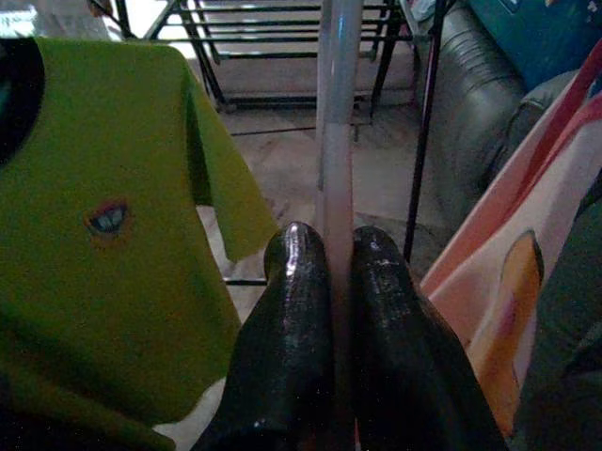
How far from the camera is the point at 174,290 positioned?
38.1 centimetres

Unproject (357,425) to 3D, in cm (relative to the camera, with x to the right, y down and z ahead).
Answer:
(1.0, 3.6, 6.8)

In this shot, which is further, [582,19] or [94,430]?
[582,19]

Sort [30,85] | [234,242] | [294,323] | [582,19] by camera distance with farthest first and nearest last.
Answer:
[582,19] → [234,242] → [30,85] → [294,323]

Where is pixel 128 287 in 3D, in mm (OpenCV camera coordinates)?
(-153, 57, 336)

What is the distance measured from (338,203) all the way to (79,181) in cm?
23.8

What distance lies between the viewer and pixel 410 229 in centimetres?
77.4

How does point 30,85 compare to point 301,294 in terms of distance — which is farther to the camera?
point 30,85

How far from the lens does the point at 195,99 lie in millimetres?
290

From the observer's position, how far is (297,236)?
3.22 inches

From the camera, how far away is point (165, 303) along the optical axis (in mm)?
379

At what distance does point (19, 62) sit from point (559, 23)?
0.71m

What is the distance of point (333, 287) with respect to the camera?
7.7cm

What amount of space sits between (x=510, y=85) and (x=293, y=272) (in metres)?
0.76

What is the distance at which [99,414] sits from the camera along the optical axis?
14.89 inches

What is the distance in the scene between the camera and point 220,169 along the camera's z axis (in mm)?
329

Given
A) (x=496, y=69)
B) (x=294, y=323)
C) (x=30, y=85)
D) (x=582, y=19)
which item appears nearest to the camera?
(x=294, y=323)

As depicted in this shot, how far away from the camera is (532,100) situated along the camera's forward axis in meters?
0.55

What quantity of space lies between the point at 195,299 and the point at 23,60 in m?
0.27

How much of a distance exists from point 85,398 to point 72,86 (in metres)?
0.29

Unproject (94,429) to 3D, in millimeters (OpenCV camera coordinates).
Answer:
(-205, 206, 377)

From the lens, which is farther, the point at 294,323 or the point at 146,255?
the point at 146,255
